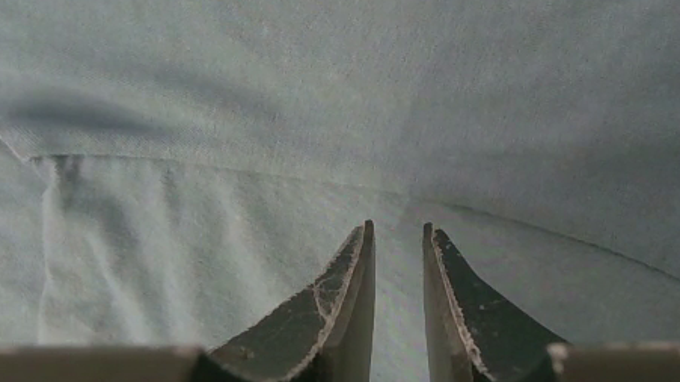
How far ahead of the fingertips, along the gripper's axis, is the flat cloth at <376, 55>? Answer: Approx. 0.05 m.
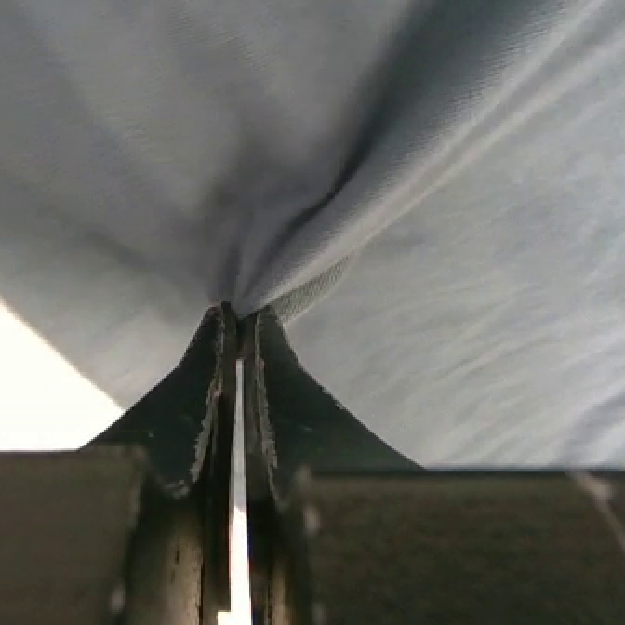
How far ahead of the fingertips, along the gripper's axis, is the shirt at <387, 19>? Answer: Approx. 0.03 m.
